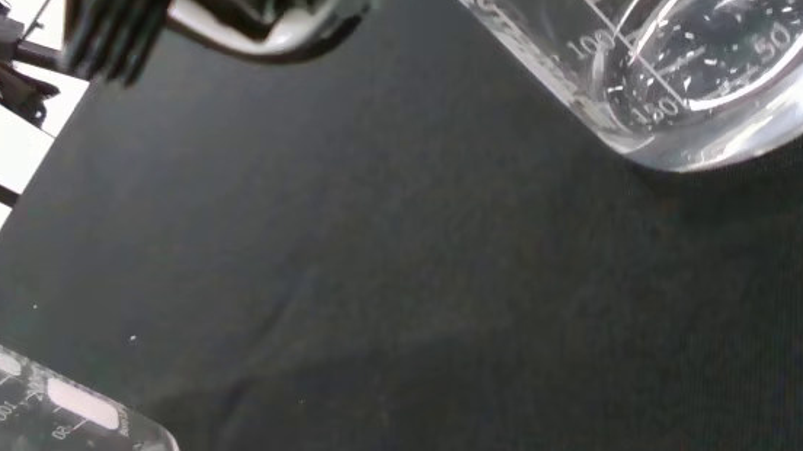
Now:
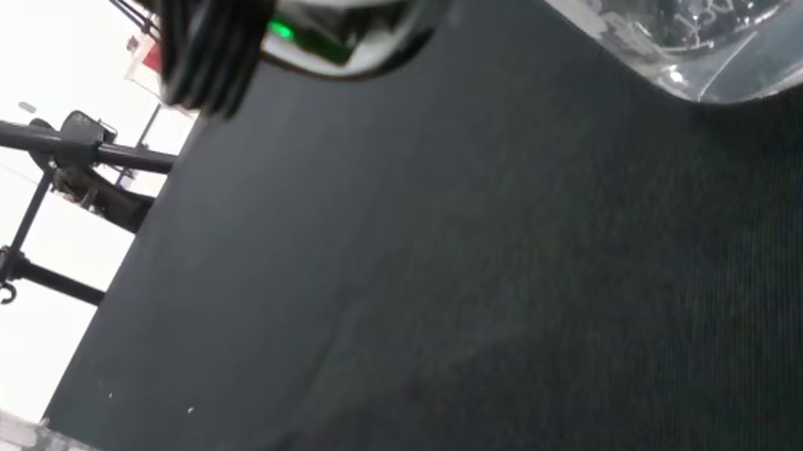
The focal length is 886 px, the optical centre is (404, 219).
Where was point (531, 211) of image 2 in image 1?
[486, 219]
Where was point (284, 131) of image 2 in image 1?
[231, 71]
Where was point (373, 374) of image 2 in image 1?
[330, 337]
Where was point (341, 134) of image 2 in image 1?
[296, 92]
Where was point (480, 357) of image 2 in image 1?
[434, 341]
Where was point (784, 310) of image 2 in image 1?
[687, 351]
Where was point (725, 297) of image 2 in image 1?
[643, 331]
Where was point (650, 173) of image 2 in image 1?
[593, 211]
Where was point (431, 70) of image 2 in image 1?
[393, 52]
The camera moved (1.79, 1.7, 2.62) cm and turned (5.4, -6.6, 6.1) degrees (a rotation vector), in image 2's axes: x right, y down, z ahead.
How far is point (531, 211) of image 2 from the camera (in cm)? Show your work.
Match in image 1: (486, 219)
Lens distortion: small
Without the rotation = (486, 219) rotated by (-5.4, 6.6, -6.1) degrees = (595, 289)
Disparity in y = 289 - 211 = 78 px
Pixels from centre = 289 - 219 = 70 px
Depth = (focal length * move down - pixels from centre * move ahead) / disparity = (886 * 1.7 - 70 * 2.62) / 78 = (1506.2 - 183.4) / 78 = 1322.8 / 78 = 17.0 cm
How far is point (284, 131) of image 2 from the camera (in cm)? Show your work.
Match in image 1: (231, 71)
Lens distortion: small
Without the rotation = (231, 71) rotated by (-5.4, 6.6, -6.1) degrees = (326, 171)
Disparity in x = 326 - 284 = 42 px
Pixels from centre = 326 - 404 = -78 px
Depth = (focal length * move right - pixels from centre * move ahead) / disparity = (886 * 1.79 - (-78) * 2.62) / 42 = (1585.94 - (-204.36)) / 42 = 1790.3 / 42 = 42.6 cm
